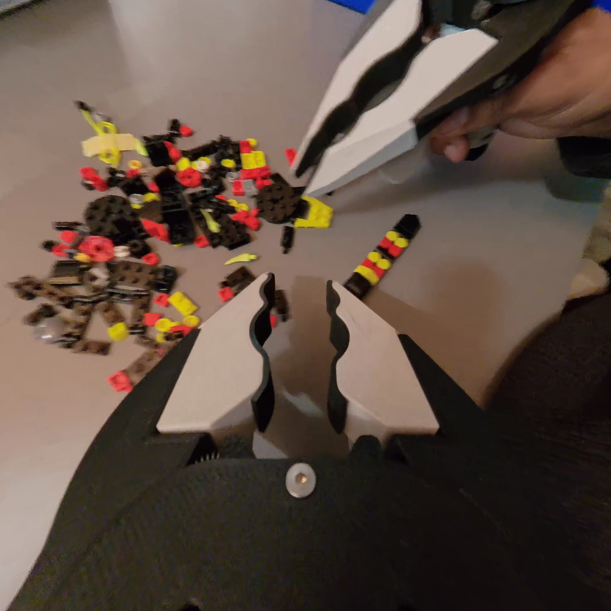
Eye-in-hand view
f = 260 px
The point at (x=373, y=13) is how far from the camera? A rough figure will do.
14 centimetres
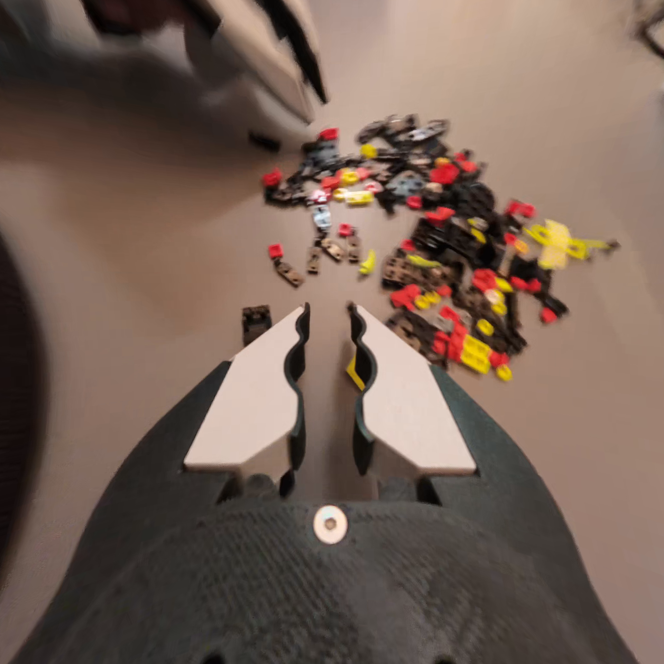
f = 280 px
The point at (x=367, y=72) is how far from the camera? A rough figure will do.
22 centimetres
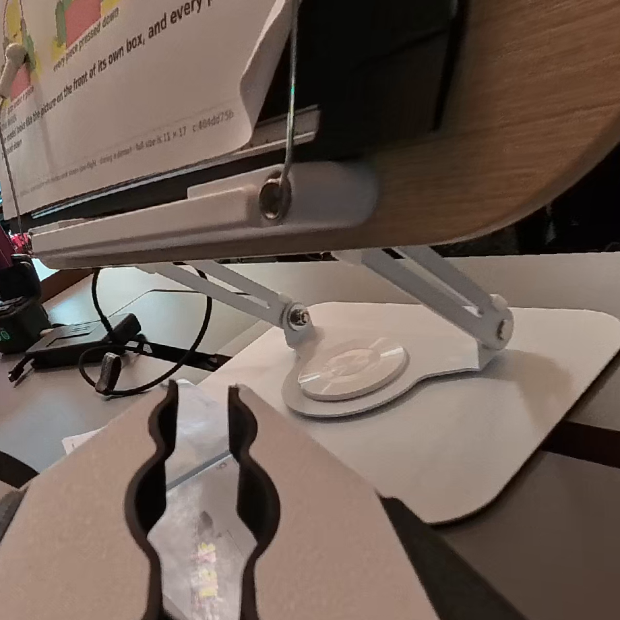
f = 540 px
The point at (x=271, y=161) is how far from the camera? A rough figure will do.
17 centimetres
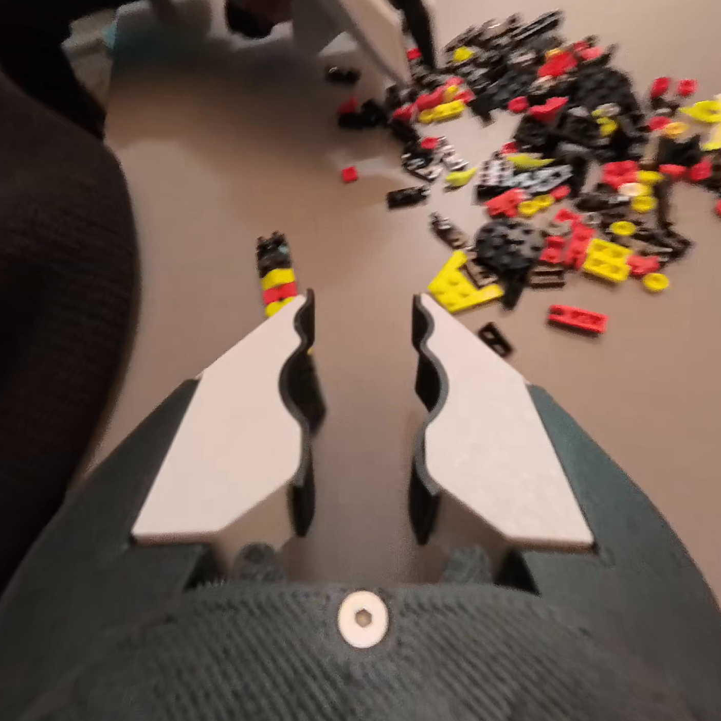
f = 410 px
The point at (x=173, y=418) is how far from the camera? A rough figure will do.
8 centimetres
